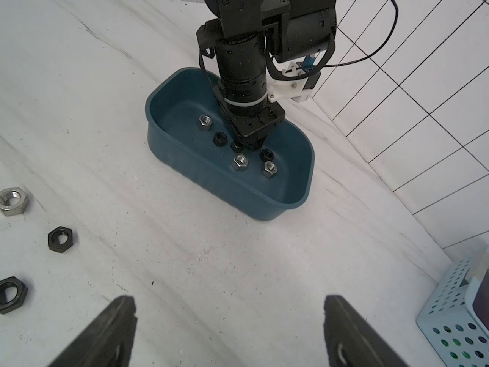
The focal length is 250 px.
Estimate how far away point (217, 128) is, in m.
0.447
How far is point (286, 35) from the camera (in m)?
0.254
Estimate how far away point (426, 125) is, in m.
0.496
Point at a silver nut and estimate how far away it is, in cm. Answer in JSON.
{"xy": [12, 202], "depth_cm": 26.6}
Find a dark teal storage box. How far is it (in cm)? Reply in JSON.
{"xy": [231, 192], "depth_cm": 34.0}
